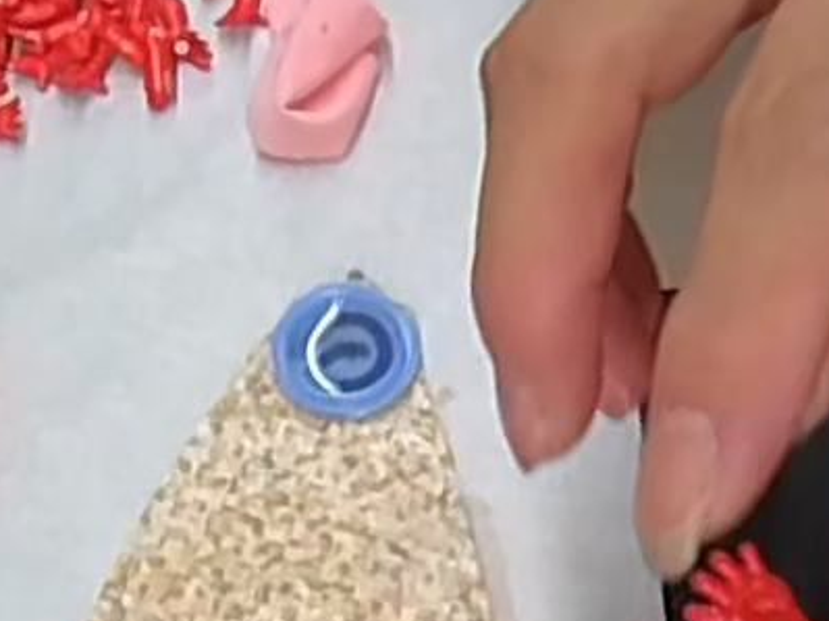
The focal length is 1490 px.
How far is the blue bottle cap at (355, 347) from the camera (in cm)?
30.9
